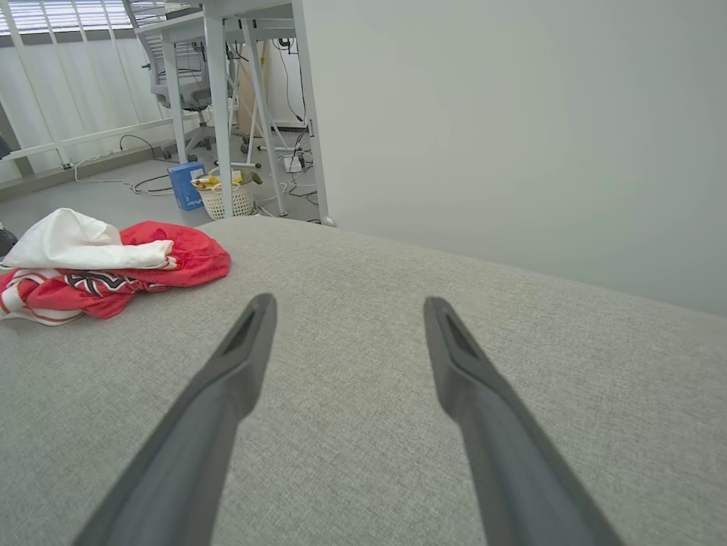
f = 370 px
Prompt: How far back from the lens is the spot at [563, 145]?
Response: Close to 51.3 cm.

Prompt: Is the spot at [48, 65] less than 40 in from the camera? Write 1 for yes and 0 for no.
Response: 0

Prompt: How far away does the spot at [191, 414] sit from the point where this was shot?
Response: Maybe 6.9 cm.

